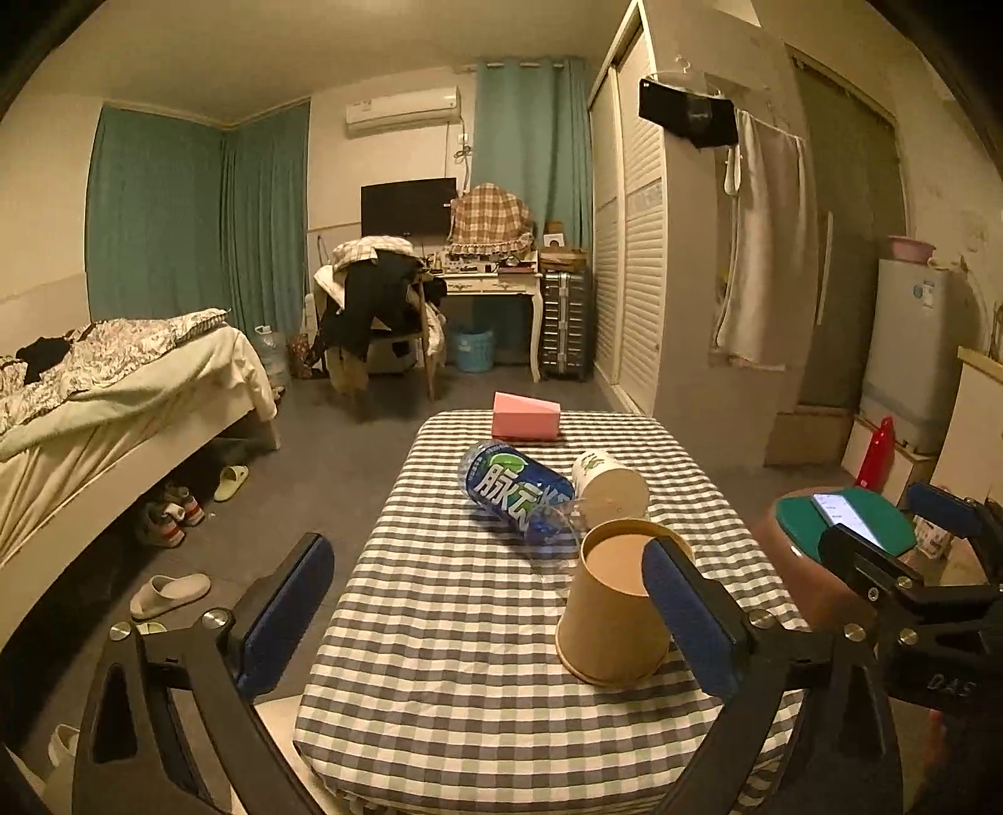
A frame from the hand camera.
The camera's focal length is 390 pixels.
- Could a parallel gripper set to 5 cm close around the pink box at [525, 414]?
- Nope.
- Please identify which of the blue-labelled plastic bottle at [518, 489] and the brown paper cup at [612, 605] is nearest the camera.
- The brown paper cup.
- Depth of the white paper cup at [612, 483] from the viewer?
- 0.338 m.
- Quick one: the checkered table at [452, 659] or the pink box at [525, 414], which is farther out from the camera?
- The pink box.
